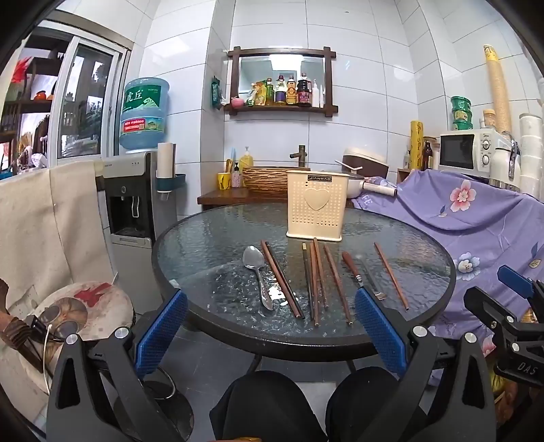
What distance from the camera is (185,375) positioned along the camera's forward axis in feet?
2.37

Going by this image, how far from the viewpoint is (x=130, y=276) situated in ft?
3.15

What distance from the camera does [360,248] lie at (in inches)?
17.23

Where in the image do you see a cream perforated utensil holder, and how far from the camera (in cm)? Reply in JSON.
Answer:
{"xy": [317, 207], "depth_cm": 46.0}

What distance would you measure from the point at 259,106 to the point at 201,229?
103.3 centimetres

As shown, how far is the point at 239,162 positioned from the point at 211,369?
1237 mm

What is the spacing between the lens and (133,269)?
0.94 m

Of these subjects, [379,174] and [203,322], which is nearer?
[203,322]

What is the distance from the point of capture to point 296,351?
0.19m

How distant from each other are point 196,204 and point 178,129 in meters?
0.44

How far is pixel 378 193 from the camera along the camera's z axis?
3.049ft

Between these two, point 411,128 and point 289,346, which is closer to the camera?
point 289,346

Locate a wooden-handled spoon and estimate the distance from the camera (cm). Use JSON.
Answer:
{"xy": [352, 267], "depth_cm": 33.7}

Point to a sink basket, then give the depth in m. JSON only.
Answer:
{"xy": [268, 179], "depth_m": 1.004}

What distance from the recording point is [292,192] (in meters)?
0.46

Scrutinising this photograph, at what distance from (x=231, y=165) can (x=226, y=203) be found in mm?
438

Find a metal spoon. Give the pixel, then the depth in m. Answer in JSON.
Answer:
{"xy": [256, 266], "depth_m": 0.351}

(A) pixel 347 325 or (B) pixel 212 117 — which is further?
(B) pixel 212 117

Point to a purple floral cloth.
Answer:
[476, 217]

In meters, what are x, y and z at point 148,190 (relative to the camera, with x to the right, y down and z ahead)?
(-0.563, -0.176, 0.826)

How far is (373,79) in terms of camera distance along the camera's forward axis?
1.11 m

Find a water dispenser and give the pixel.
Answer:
(135, 203)

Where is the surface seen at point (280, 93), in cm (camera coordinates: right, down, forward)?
(5.6, -88.1, 115.2)
